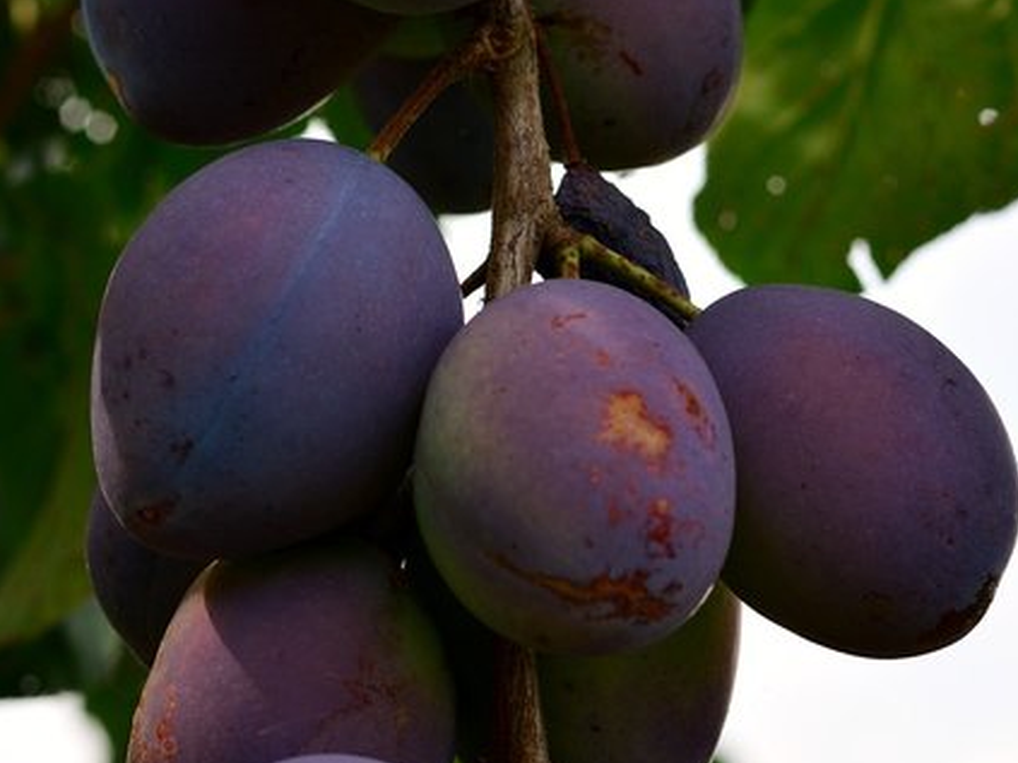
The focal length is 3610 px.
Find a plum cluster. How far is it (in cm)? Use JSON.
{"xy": [456, 530], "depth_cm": 38.3}
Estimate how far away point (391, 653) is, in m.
0.394
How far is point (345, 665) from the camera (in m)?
0.391
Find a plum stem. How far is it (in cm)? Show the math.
Pixel: (617, 268)
Opposite edges: (547, 229), (699, 314)
Apparent size = sqrt((699 - 547)^2 + (314 - 229)^2) = 174 px
Actual size ≈ 2.0 cm
Depth = focal length * actual size / apparent size = 3610 * 2.0 / 174 = 41.5 cm
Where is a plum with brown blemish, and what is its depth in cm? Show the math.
Pixel: (573, 468)
Opposite edges: (549, 285), (598, 651)
Apparent size = sqrt((598 - 549)^2 + (651 - 285)^2) = 369 px
Actual size ≈ 3.9 cm
Depth = focal length * actual size / apparent size = 3610 * 3.9 / 369 = 38.2 cm
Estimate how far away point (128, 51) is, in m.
0.453
